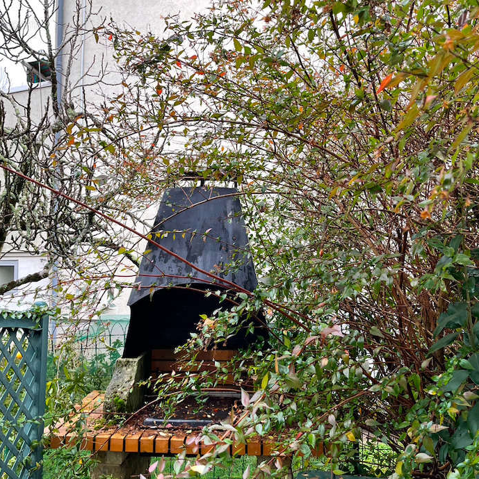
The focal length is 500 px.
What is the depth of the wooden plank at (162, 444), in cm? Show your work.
Edges: (162, 432), (162, 453)
Physical size ~ 11.7 cm
Size in the image = 453 - 432 = 21 px
Depth = focal length * physical size / size in the image = 500 * 11.7 / 21 = 278.6 cm
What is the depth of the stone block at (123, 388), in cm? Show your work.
Edges: (127, 357), (121, 413)
Physical size ~ 36.4 cm
Size in the image = sqrt((127 - 121)**2 + (413 - 357)**2) = 56 px
Depth = focal length * physical size / size in the image = 500 * 36.4 / 56 = 325.0 cm
